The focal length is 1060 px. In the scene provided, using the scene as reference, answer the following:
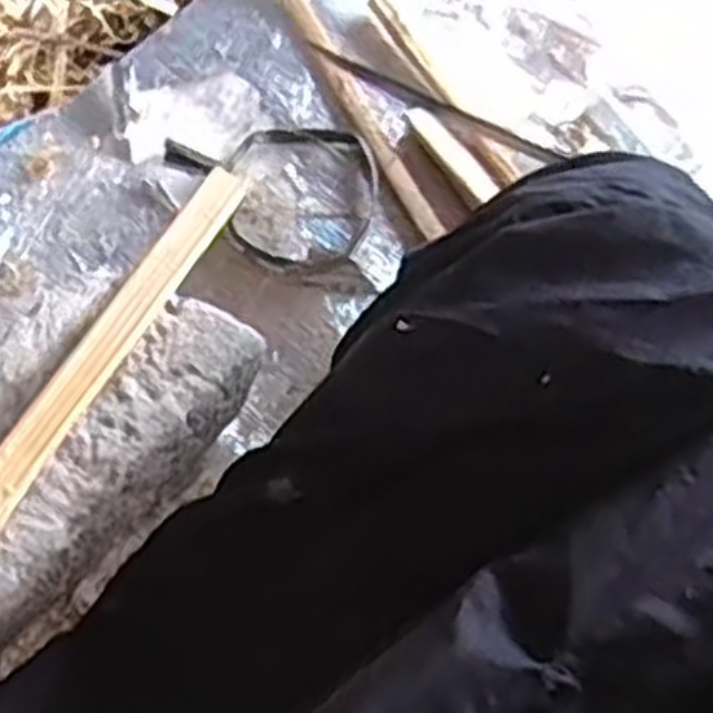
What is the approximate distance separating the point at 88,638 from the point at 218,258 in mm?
268

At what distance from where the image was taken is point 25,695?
529 millimetres

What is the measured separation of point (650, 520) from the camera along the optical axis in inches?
16.85

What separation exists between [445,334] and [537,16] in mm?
457

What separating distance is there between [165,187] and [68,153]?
0.08 metres

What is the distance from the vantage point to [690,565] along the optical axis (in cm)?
42.5

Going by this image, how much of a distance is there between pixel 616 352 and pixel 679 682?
0.436 feet

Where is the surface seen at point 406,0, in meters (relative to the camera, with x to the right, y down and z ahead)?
(0.036, -0.269, 0.815)

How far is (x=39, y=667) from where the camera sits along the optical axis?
0.55m

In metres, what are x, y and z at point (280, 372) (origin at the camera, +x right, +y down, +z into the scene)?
(-0.050, 0.010, 0.677)

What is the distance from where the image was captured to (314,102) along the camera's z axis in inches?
30.22

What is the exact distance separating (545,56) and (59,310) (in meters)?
0.45

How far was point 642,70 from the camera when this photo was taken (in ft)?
2.68

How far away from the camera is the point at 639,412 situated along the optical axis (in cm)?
45.4

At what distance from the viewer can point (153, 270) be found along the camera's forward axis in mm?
592

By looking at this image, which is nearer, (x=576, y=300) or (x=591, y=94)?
(x=576, y=300)

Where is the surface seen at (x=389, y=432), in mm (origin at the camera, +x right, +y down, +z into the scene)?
(14, 34, 477)

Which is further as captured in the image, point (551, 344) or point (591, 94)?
point (591, 94)

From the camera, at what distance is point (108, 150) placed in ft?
2.42

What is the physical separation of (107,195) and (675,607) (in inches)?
18.43
